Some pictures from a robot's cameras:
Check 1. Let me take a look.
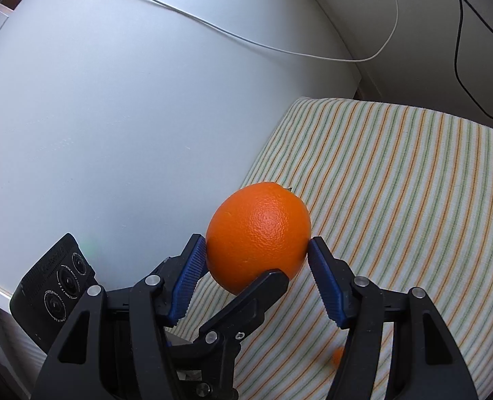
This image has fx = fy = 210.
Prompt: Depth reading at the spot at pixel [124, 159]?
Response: It's roughly 166 mm from the lens.

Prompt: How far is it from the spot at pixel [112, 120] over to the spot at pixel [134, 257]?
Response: About 141 mm apart.

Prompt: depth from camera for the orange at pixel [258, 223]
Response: Its depth is about 104 mm.

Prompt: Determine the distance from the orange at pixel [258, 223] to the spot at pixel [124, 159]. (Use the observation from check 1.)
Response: Roughly 142 mm.

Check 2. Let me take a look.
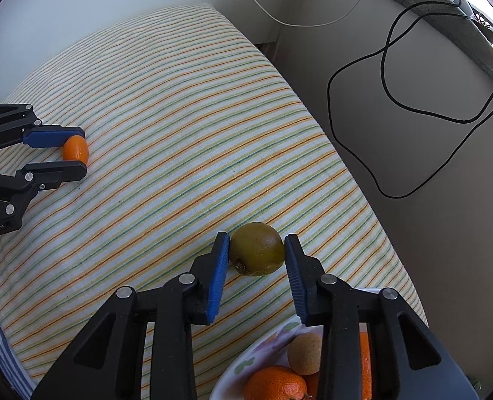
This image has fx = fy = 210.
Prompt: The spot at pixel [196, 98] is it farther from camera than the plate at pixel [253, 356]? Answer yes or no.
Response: Yes

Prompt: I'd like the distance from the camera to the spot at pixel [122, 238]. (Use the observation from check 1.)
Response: I'd say 186 mm.

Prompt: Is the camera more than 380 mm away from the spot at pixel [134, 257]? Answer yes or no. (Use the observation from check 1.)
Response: No

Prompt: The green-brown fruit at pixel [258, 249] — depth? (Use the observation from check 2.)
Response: The green-brown fruit at pixel [258, 249] sits about 112 mm away.

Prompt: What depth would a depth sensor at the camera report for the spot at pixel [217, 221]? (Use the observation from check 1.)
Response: Somewhere near 116 mm.

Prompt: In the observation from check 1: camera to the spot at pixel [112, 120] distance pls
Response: 148 mm from the camera.

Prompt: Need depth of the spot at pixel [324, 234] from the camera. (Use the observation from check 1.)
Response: It's roughly 157 mm from the lens.

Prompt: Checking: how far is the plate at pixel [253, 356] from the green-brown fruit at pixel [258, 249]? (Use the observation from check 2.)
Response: approx 64 mm

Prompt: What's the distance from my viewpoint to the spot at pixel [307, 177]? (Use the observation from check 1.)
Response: About 188 mm.

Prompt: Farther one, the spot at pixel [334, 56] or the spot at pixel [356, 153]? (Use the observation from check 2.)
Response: The spot at pixel [356, 153] lies farther out.

